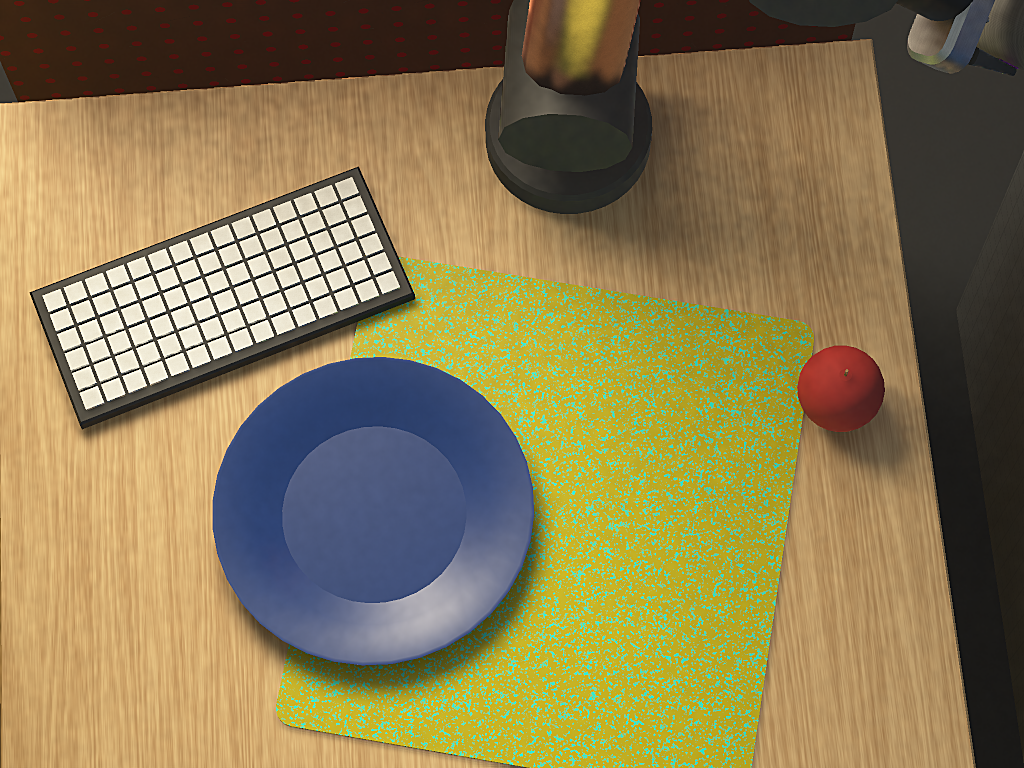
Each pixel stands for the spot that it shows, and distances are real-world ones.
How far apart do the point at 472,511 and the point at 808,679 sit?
1.003 ft

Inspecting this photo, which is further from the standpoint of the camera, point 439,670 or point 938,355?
point 938,355

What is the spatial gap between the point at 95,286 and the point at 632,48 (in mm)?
496

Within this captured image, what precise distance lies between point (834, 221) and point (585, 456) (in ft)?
0.998

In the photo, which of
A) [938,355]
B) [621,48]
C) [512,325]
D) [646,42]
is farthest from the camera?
[938,355]

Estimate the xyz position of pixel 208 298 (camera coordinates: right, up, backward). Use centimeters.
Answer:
(-25.7, 7.2, -211.1)

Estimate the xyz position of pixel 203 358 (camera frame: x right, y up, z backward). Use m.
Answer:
(-0.259, 0.021, -2.093)

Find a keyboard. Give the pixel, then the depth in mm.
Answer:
(221,297), 2112 mm

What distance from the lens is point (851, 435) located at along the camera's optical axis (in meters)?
2.085

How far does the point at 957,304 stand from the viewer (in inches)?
113.90

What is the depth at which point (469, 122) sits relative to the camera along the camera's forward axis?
2187mm

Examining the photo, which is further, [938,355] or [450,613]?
[938,355]

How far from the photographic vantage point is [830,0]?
5.761 ft

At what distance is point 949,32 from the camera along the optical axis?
1.846m

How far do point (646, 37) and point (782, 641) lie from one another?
63.3 centimetres

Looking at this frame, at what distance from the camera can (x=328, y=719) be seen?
2.004 m

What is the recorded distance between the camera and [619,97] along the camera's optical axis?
2.026 meters

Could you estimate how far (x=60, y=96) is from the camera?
7.774 ft
